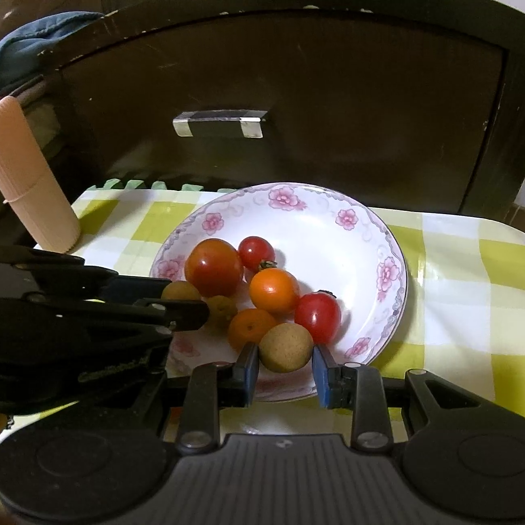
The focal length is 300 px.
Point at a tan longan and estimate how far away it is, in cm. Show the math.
Pixel: (286, 347)
Edges: (279, 324), (292, 371)
Apparent span = sqrt((292 - 279)**2 + (371 - 324)**2) = 49 px
True span ~ 2.4 cm
Depth = focal length * true span / apparent span = 300 * 2.4 / 49 = 14.7 cm
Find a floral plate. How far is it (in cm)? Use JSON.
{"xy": [322, 226], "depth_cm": 25.2}
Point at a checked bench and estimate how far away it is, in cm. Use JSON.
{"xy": [483, 291], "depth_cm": 20.5}
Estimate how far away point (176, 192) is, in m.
0.316
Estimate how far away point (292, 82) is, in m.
0.203
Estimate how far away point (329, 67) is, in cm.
18.4
